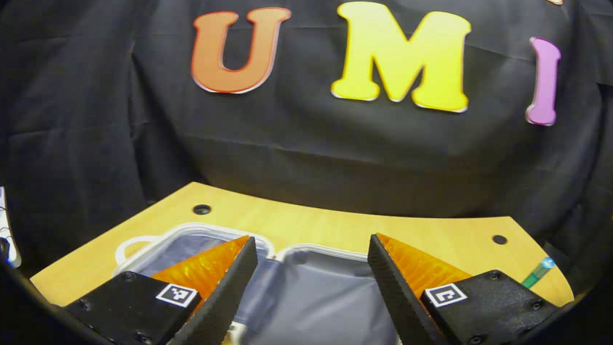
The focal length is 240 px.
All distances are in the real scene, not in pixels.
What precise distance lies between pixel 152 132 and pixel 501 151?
42.68 inches

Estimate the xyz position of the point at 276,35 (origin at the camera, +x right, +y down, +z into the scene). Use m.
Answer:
(-0.082, -0.385, 0.479)

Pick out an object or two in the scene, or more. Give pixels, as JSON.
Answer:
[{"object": "open suitcase", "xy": [313, 319]}]

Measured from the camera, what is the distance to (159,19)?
0.480 metres

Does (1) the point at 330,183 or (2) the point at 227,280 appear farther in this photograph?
(1) the point at 330,183

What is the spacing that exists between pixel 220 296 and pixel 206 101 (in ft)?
2.048

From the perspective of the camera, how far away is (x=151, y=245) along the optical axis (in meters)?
0.305

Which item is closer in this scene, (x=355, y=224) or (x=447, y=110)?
(x=447, y=110)

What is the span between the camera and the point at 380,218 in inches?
23.19

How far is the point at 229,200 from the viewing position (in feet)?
2.031

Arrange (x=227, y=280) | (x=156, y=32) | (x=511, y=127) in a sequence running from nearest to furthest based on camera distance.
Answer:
1. (x=227, y=280)
2. (x=511, y=127)
3. (x=156, y=32)

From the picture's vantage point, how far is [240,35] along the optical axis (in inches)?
19.50

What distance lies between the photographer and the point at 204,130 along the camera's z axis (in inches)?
24.15

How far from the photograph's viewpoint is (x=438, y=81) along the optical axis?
1.412 feet

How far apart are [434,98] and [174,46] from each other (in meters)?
0.763

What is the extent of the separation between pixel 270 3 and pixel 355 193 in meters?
0.627

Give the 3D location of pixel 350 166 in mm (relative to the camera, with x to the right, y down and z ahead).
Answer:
(109, -16, 566)

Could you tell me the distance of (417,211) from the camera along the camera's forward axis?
1.923 ft
